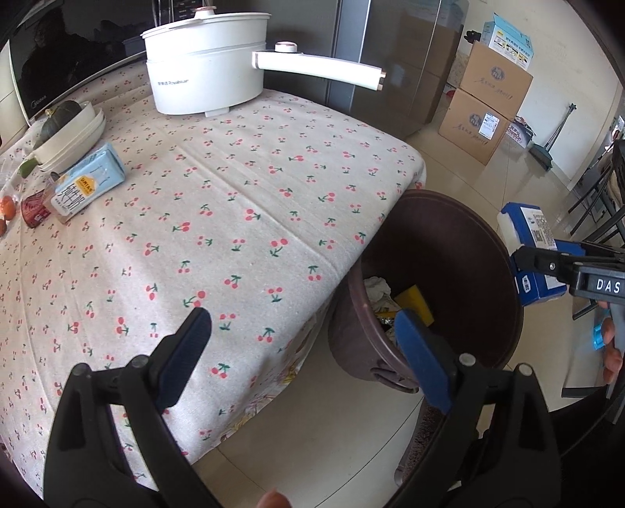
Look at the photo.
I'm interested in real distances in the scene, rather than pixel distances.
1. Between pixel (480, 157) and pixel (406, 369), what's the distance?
~1.272 meters
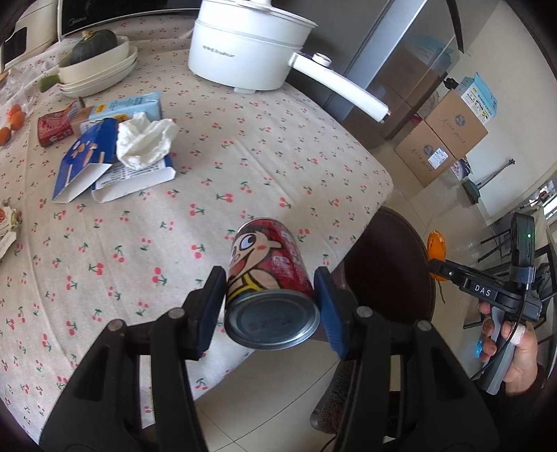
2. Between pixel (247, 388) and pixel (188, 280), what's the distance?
~0.395 meters
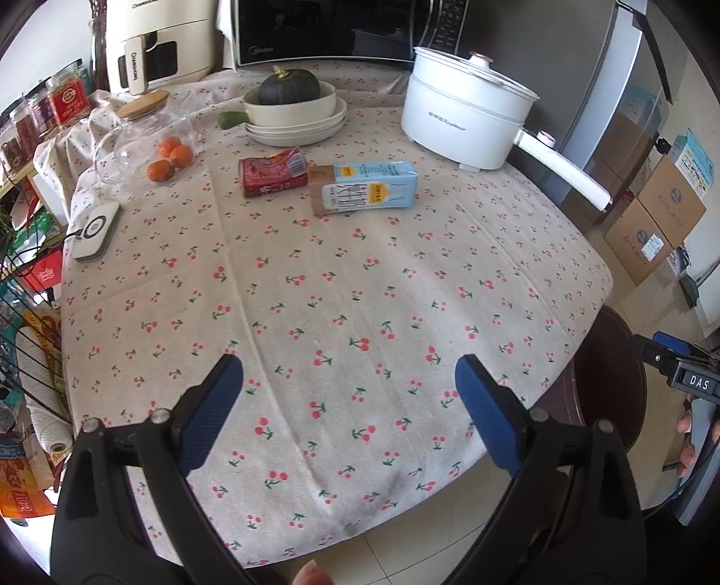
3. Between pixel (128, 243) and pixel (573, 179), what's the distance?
~0.670 meters
